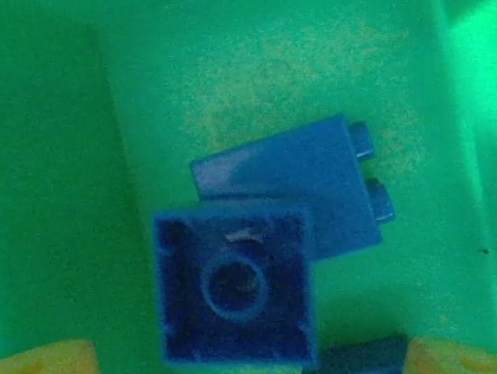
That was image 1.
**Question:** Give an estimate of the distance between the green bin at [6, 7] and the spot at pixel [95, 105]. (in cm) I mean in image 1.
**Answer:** 3.9

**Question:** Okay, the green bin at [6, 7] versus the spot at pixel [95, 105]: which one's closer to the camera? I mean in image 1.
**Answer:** green bin at [6, 7]

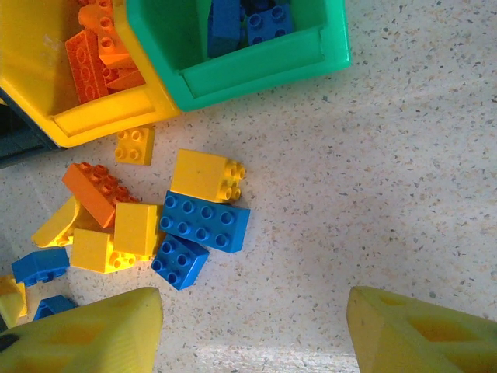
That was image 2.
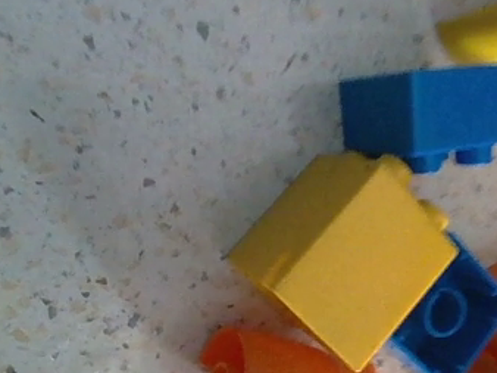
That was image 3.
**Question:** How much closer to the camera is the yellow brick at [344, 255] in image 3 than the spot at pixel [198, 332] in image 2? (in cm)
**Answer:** 11.1

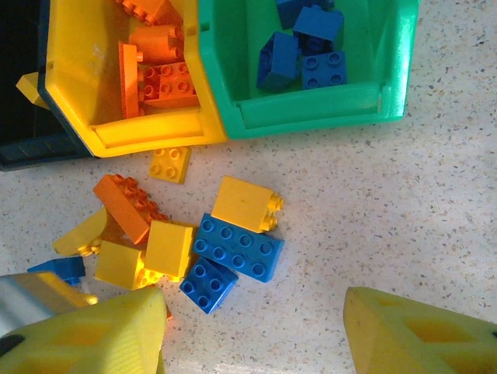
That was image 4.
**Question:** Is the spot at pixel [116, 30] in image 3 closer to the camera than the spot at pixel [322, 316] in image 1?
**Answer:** Yes.

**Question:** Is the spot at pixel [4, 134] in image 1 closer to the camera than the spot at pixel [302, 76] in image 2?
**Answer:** Yes.

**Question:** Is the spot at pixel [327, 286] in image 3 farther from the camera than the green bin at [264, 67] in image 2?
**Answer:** No.

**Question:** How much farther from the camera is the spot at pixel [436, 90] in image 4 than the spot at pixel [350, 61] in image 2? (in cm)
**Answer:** 3.6

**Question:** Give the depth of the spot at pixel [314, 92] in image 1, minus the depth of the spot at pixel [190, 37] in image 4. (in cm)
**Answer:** -3.3

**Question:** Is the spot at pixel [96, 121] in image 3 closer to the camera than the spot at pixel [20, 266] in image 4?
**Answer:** Yes.

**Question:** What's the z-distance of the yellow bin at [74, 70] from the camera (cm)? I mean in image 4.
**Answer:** 23.1

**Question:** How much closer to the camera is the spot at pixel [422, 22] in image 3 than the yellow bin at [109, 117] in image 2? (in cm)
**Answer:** 6.9

